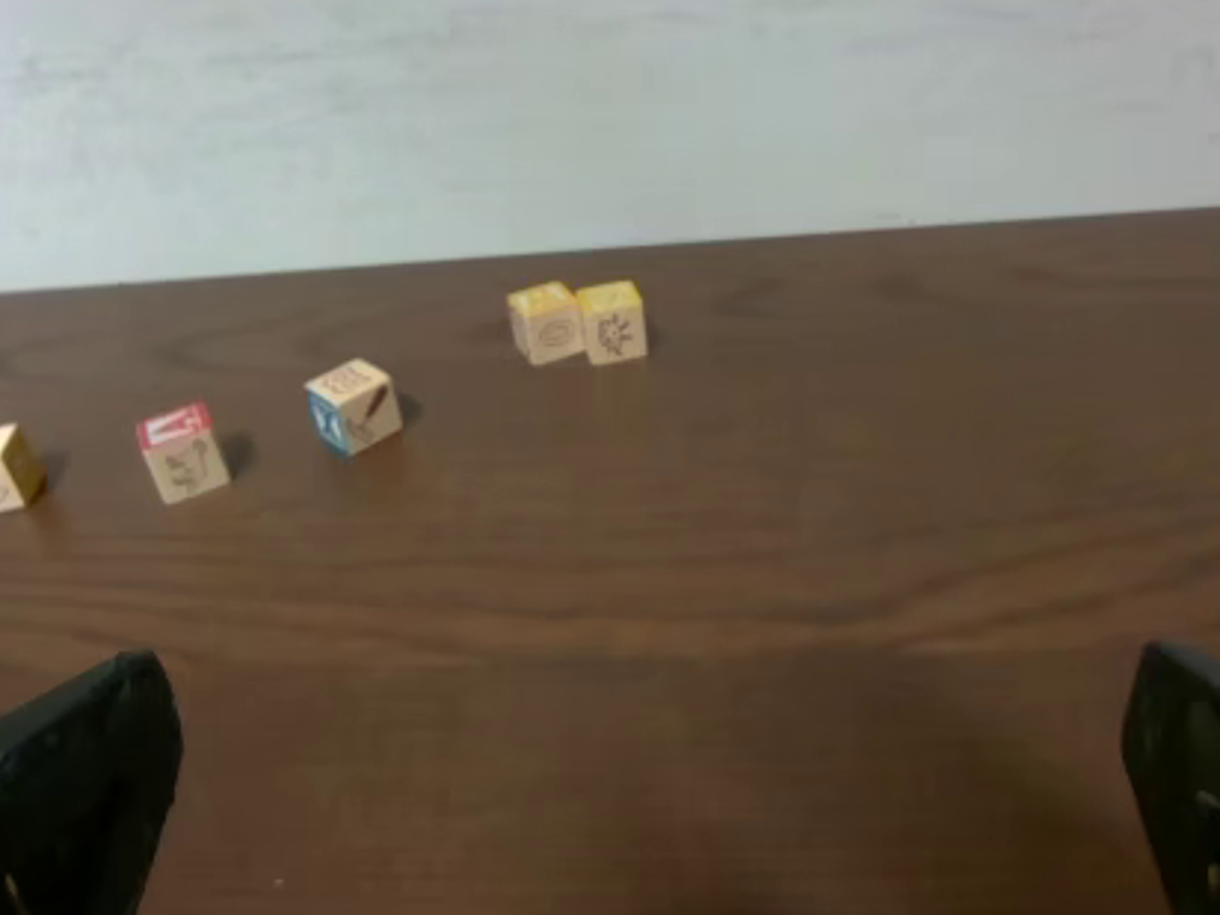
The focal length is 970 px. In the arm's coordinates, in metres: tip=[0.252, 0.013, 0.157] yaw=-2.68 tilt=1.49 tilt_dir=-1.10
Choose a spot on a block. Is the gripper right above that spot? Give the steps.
Block: at (353, 392)
Where the gripper would land: below the image
Error right in the image ≈ -0.142 m
Error up in the image ≈ 0.307 m
Image right, in the arm's axes = (cos(yaw), sin(yaw)) = (cos(-2.68), sin(-2.68)) = (-0.895, -0.445)
Image up, in the arm's axes = (-sin(yaw), cos(yaw)) = (0.445, -0.895)
Move = error right × image right + error up × image up = -0.142 × (-0.895, -0.445) + 0.307 × (0.445, -0.895) = (0.264, -0.212) m
Target = tip + move = (0.252, 0.013) + (0.264, -0.212) = (0.516, -0.199) m
Distance to move = √(0.264² + (-0.212)²) = 0.339 m
Lined up (within 0.02 m)? 0.339 ≥ 0.02, so no
